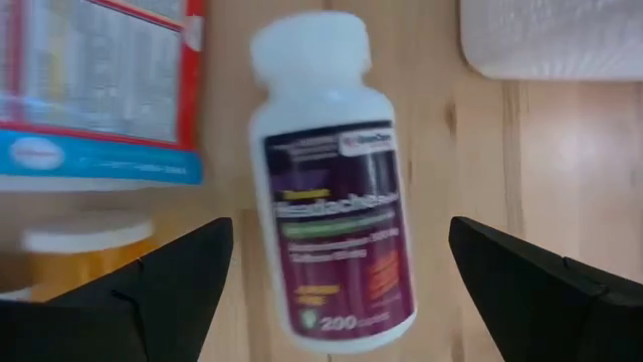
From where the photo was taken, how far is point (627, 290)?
61mm

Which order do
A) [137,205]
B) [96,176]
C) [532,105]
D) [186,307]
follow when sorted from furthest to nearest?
1. [532,105]
2. [137,205]
3. [96,176]
4. [186,307]

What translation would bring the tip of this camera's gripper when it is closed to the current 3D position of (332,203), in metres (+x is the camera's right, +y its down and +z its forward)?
(-0.006, -0.011, 0.006)

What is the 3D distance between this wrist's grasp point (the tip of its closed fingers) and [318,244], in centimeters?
1.3

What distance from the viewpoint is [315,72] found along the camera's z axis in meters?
0.124

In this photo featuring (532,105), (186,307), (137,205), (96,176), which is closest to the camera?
(186,307)

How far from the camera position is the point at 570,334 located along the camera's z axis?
0.210 ft

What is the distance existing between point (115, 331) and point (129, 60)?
114 millimetres

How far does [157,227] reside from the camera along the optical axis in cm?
16.8

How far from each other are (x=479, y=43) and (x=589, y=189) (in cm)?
13.3

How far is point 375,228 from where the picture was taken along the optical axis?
0.388 feet

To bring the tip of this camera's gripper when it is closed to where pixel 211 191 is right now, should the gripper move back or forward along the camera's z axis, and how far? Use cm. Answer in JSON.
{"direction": "forward", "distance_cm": 6.3}

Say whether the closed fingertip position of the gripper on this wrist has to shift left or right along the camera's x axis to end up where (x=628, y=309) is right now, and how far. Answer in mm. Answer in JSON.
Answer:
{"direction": "right", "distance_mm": 41}

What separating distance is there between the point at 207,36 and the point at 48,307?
0.515 feet

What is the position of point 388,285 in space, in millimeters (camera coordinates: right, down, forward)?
(26, 39, 121)

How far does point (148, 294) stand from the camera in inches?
2.40

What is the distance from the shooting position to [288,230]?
0.387ft

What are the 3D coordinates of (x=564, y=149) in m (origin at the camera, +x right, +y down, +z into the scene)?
(0.161, -0.021, 0.212)

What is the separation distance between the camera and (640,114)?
22.2cm

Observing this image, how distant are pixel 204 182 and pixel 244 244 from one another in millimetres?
39

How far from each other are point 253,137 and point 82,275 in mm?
90

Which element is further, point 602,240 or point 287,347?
point 602,240

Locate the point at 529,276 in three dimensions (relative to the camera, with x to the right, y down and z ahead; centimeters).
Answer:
(4.8, 2.2, 7.3)

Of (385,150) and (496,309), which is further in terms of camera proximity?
(385,150)

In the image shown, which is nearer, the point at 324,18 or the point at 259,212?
the point at 324,18

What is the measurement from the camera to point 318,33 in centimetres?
12.4
